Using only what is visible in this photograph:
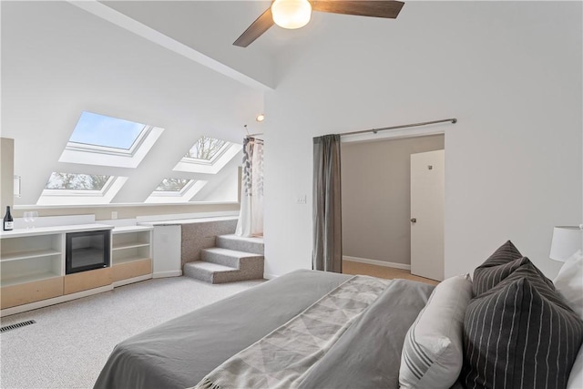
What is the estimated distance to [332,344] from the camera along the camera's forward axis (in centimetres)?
126

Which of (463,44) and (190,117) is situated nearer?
(463,44)

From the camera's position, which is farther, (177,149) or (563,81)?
(177,149)

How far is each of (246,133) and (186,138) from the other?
3.78 ft

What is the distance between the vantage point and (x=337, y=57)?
150 inches

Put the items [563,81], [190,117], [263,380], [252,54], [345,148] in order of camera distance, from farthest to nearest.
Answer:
[345,148]
[190,117]
[252,54]
[563,81]
[263,380]

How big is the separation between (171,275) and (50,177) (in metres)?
2.18

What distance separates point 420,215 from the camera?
4.54 m

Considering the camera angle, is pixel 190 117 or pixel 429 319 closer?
pixel 429 319

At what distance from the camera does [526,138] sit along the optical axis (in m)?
2.69

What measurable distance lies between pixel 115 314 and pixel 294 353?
2.72 m

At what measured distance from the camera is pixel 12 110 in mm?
3201

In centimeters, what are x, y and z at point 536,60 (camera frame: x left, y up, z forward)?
(-218, 119, 265)

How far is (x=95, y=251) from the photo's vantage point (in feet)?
12.3

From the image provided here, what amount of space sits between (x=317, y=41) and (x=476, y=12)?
1817mm

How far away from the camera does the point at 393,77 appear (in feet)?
11.1

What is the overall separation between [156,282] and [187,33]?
3.27m

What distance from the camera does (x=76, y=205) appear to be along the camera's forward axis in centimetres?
419

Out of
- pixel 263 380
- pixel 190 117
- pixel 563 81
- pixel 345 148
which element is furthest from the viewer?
pixel 345 148

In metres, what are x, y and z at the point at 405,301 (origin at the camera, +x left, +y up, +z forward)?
(-0.64, -0.60, 1.67)

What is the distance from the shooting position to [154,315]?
3.10m

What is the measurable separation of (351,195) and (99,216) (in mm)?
4212

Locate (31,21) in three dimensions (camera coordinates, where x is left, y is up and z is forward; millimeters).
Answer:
(2306, 1534, 2639)
